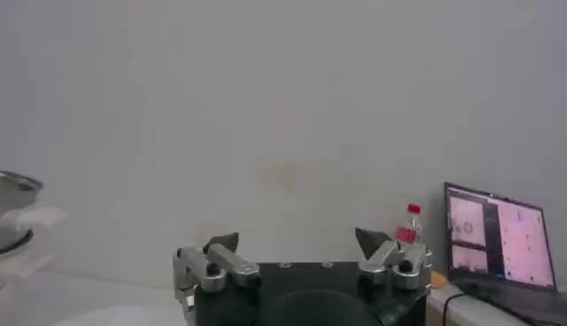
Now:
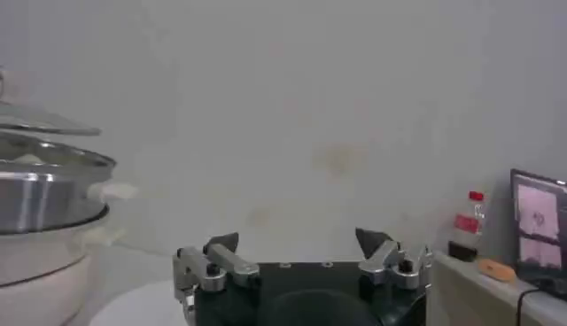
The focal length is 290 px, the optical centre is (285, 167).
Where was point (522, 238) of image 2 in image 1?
[454, 246]
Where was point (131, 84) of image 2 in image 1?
[69, 102]
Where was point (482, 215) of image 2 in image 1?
[419, 226]
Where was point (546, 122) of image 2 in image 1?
[471, 140]
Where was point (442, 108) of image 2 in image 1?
[381, 127]
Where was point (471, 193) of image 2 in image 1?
[410, 206]
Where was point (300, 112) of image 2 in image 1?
[247, 130]
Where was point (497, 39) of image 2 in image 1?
[427, 65]
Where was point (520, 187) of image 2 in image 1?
[452, 199]
